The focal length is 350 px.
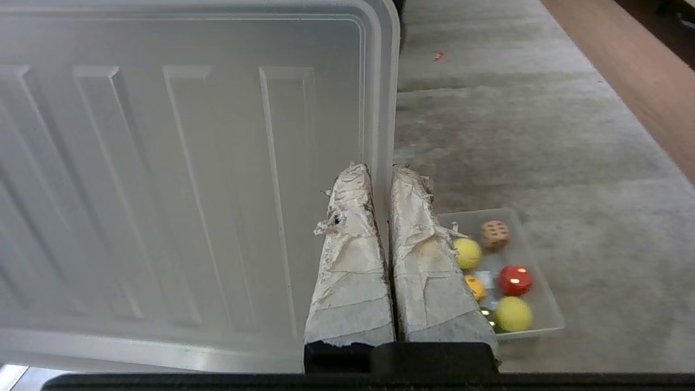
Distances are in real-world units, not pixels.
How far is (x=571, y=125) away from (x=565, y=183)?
0.246 m

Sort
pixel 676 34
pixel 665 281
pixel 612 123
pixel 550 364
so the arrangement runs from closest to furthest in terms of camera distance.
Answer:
pixel 550 364
pixel 665 281
pixel 612 123
pixel 676 34

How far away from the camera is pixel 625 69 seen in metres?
1.198

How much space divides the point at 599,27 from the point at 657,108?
1.610ft

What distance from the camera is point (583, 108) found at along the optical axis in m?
1.078

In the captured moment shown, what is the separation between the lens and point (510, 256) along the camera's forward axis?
2.485 ft

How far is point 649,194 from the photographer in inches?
34.71

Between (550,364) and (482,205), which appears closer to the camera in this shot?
(550,364)

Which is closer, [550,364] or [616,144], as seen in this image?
[550,364]

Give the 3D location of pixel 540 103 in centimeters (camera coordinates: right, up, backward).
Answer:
(60.6, 29.9, -109.8)

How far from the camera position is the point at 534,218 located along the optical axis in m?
0.844

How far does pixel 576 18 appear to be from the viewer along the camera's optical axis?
1.417m

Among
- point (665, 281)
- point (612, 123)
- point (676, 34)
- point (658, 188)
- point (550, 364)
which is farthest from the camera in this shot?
point (676, 34)

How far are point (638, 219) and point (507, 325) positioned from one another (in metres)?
0.481

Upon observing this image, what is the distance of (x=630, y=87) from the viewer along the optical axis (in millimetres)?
1139

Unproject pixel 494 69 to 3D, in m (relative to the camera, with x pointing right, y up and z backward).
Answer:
(0.513, 0.455, -1.223)

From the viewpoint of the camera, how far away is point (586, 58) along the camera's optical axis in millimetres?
1245

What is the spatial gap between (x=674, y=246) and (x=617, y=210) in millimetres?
132

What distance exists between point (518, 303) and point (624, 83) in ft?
3.166

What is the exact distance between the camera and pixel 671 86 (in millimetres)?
1134

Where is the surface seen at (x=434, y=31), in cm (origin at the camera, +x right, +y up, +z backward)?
(34.5, 67.5, -140.3)

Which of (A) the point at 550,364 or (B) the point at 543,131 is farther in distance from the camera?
(B) the point at 543,131

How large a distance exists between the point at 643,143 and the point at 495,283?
674 mm
